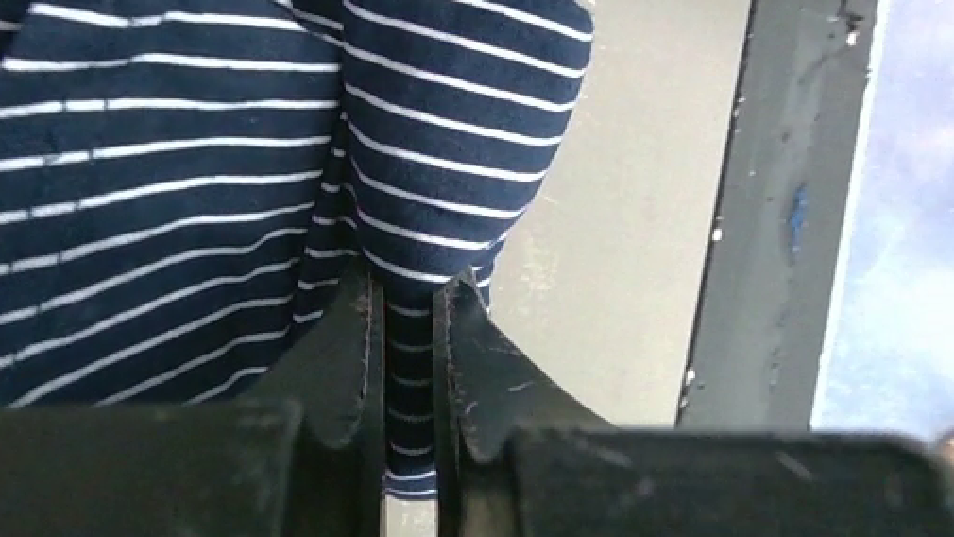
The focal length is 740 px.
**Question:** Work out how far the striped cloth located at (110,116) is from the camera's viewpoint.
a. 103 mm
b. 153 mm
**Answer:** a. 103 mm

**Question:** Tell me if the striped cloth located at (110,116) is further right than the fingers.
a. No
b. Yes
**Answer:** a. No

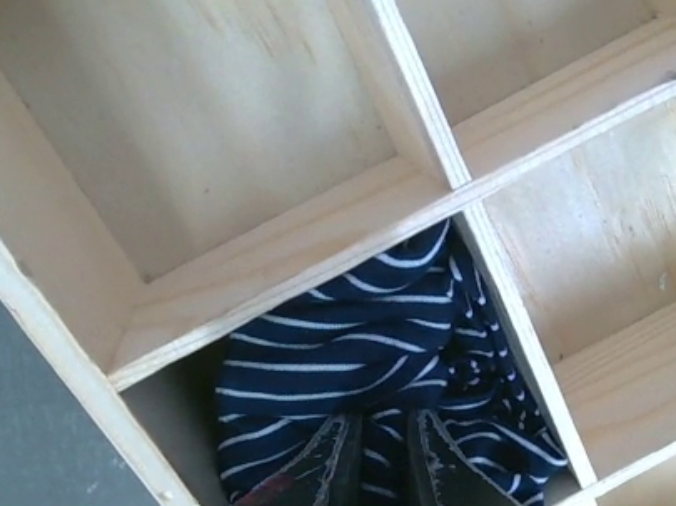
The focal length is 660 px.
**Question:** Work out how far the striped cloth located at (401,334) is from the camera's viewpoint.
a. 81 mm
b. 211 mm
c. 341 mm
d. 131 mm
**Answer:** d. 131 mm

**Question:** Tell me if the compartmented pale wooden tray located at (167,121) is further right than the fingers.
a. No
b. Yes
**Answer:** a. No

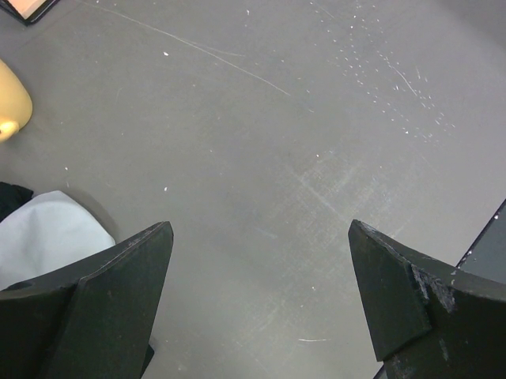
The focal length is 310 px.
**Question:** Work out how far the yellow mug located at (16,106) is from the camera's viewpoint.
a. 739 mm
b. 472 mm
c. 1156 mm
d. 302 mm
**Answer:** d. 302 mm

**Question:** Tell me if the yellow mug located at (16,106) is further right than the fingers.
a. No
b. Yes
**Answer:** a. No

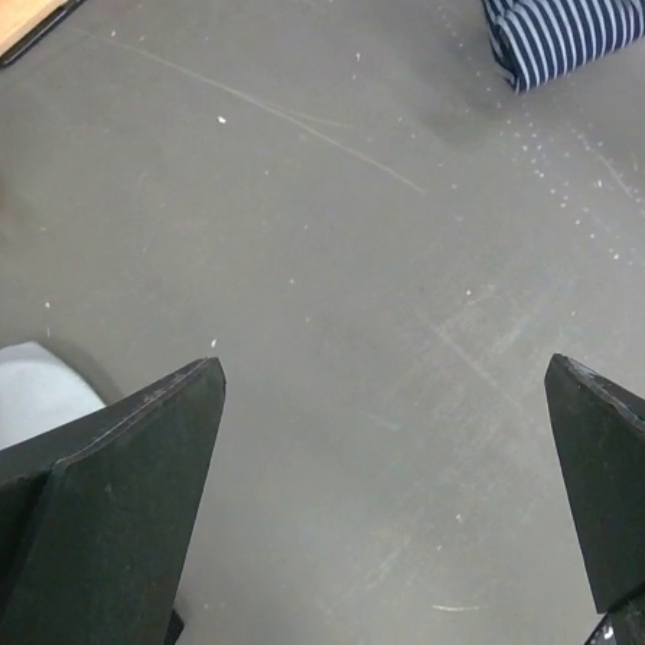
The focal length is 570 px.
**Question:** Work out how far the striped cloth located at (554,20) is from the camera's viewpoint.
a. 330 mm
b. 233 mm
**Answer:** a. 330 mm

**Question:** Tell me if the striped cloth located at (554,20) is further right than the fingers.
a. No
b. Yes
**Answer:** b. Yes

